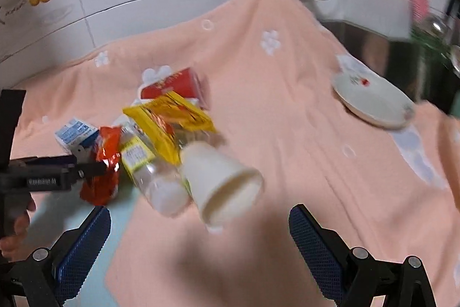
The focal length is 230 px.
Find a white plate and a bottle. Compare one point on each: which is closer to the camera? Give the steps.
White plate: pixel (379, 103), depth ≈ 32.7 cm
Bottle: pixel (158, 180), depth ≈ 24.2 cm
Depths: 24.2 < 32.7
Closer: bottle
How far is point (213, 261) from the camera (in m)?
0.206
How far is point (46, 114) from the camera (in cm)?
48.5
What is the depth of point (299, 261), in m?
0.183
